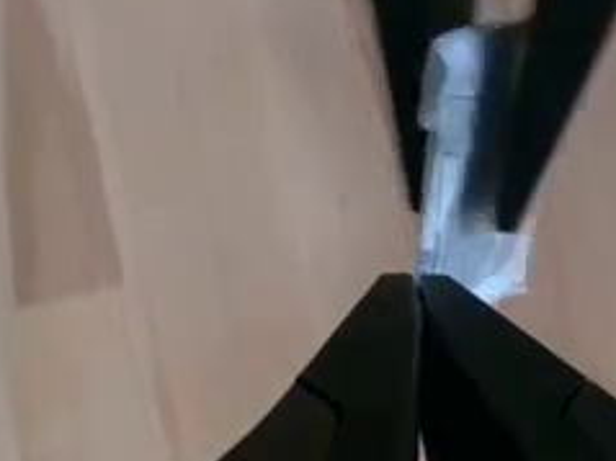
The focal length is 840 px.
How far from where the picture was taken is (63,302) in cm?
24.0

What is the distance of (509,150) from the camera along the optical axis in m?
0.113

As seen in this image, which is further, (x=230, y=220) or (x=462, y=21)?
(x=230, y=220)

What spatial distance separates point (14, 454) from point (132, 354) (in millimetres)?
42

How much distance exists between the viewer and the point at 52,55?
0.804 ft

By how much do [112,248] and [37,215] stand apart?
24mm

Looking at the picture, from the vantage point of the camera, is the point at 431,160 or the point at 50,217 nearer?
the point at 431,160

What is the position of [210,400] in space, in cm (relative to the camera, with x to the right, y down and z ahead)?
(-2.7, 4.6, 23.6)

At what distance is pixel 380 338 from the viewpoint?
85mm

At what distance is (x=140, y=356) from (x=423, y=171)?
147 mm

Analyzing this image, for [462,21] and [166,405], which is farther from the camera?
[166,405]

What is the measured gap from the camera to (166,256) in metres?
0.239

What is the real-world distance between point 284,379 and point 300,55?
0.092m

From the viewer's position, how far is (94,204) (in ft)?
0.792

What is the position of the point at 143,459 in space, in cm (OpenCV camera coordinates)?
(-4.5, 6.2, 23.6)

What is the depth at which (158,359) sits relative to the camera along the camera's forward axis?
0.237 meters

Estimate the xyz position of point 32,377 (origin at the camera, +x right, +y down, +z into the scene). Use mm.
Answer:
(-76, 40, 240)

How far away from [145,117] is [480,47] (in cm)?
15.4

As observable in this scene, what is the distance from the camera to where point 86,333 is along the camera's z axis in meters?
0.239

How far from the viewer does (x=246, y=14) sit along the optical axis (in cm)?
24.2

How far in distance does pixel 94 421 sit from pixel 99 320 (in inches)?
1.08
